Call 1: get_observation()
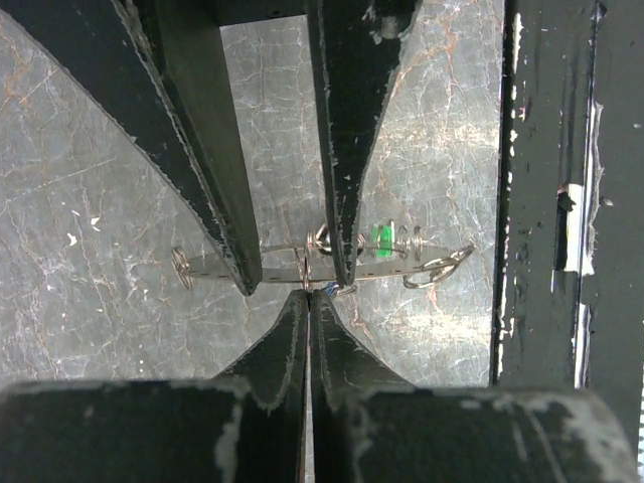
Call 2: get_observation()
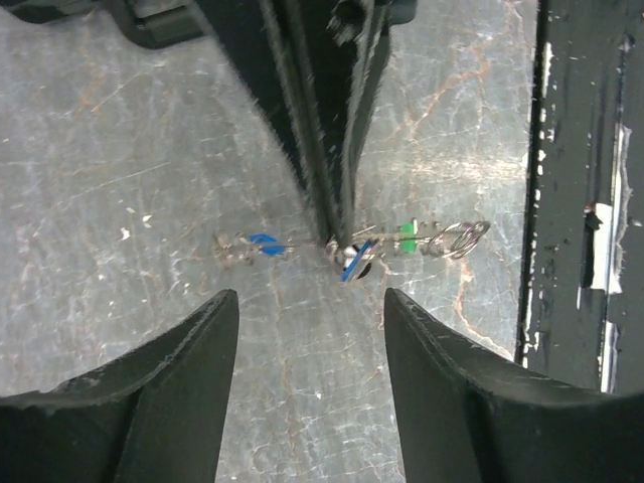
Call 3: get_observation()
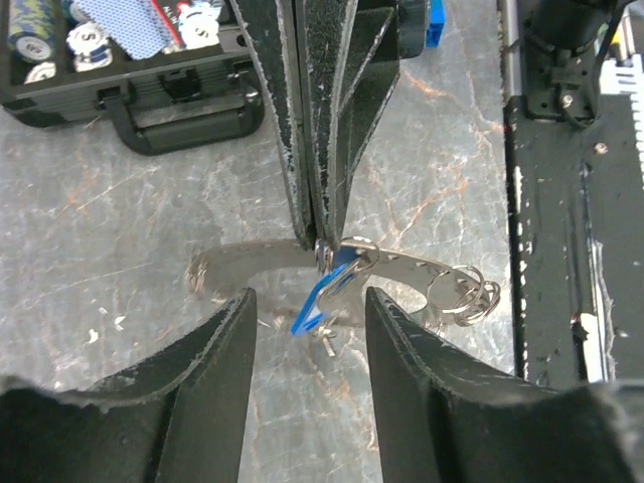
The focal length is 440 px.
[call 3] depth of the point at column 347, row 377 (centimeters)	35
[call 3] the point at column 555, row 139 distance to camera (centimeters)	41
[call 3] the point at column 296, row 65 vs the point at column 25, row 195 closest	point at column 296, row 65
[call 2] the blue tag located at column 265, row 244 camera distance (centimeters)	38
